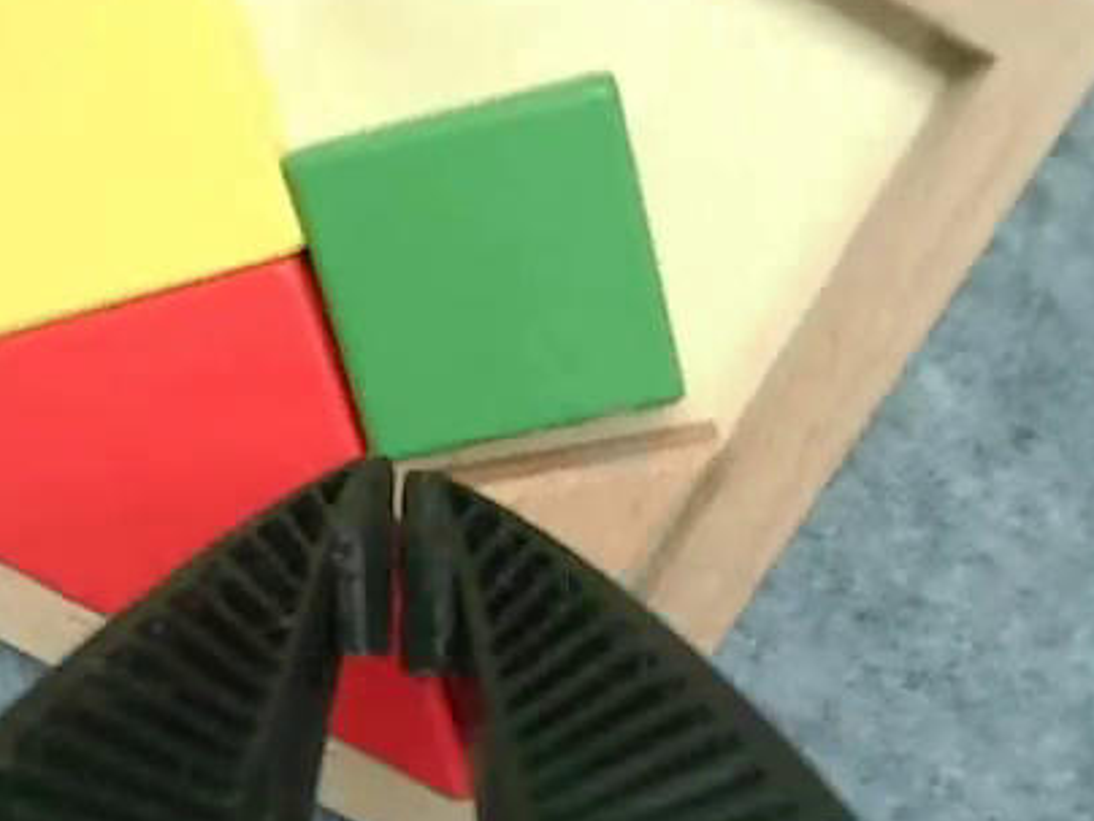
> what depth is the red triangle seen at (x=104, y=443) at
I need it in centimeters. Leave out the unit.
13.6
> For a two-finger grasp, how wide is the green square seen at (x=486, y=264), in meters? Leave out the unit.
0.035
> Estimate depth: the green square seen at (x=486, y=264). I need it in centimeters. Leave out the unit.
12.9
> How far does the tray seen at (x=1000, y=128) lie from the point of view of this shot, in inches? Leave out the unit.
4.9
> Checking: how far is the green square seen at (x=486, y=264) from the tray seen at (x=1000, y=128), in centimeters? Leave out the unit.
5.4
